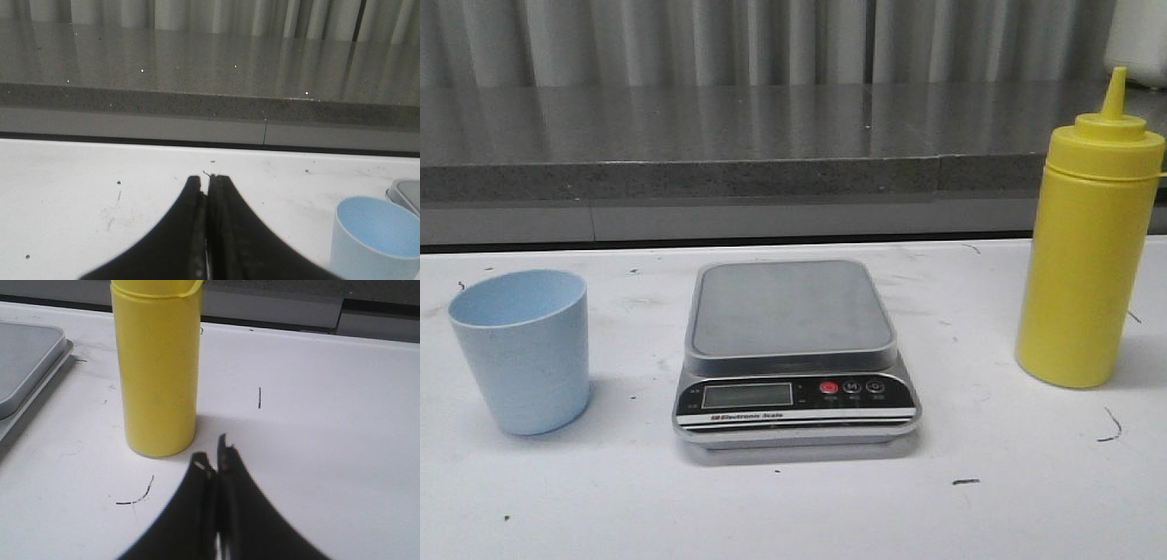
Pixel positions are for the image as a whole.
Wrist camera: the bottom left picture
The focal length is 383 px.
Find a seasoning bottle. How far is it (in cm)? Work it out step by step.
Pixel: (157, 345)
Opposite edges: (114, 319), (200, 329)
Size in the image = √((200 - 114)² + (329 - 319)²) = 87 px
Real size ≈ 6.0 cm
Depth = focal length · real size / size in the image = 383 · 6.0 / 87 = 26.4 cm
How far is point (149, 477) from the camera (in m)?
0.305
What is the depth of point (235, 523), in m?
0.076
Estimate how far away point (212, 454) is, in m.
0.329
